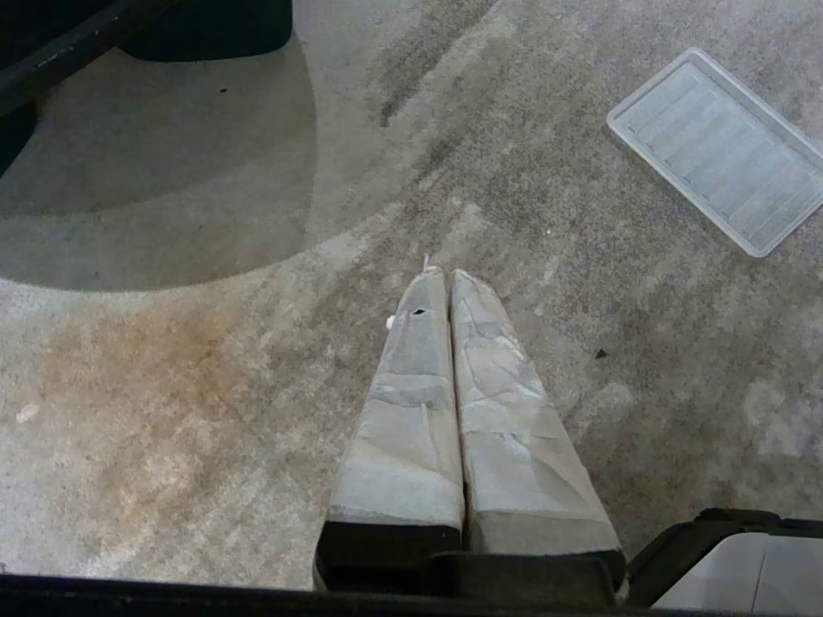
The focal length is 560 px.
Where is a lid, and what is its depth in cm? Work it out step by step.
Pixel: (727, 149)
Edges: (650, 79), (804, 220)
Size in pixels = sqrt((804 - 650)^2 + (220 - 79)^2) = 209 px
Real size: about 27.2 cm
Distance from the camera = focal length * real size / size in pixels = 560 * 27.2 / 209 = 72.9 cm
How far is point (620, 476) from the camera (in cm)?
62.5
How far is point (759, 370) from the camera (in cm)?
65.3
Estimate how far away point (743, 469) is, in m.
0.625
